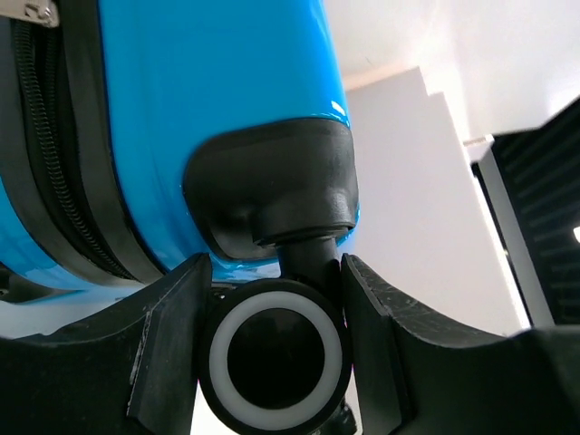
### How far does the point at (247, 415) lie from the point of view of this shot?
about 11.9cm

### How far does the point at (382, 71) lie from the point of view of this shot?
about 83.4cm

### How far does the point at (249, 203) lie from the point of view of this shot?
about 13.5cm

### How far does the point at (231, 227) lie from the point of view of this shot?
about 14.1cm

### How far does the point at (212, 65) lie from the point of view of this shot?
about 13.8cm

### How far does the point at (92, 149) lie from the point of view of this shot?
about 14.7cm

